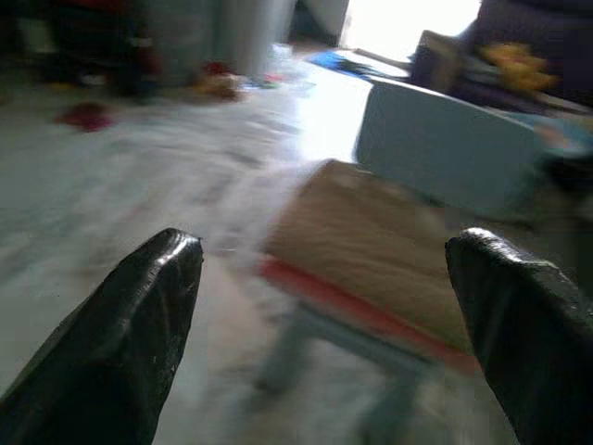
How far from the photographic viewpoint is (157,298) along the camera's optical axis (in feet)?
0.239

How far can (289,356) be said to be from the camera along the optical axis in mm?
799

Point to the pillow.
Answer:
[366,246]

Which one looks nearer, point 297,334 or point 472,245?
point 472,245

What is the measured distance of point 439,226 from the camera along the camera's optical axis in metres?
0.772

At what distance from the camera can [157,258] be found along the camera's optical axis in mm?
77

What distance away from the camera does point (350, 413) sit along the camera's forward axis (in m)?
0.856

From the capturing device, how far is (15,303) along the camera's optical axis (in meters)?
0.889

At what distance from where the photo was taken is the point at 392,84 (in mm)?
740

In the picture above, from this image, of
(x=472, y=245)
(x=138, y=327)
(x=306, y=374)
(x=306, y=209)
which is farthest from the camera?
(x=306, y=374)

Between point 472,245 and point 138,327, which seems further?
point 472,245

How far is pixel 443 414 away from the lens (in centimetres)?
89.6

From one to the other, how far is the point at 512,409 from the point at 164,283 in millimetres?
75

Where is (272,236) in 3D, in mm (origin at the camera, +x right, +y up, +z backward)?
(-45, -30, -698)

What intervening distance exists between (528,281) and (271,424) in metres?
0.857

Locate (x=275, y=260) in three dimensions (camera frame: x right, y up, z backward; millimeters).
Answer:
(-40, -75, -697)

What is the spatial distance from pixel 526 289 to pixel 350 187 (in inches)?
28.15

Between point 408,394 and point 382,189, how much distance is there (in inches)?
16.29
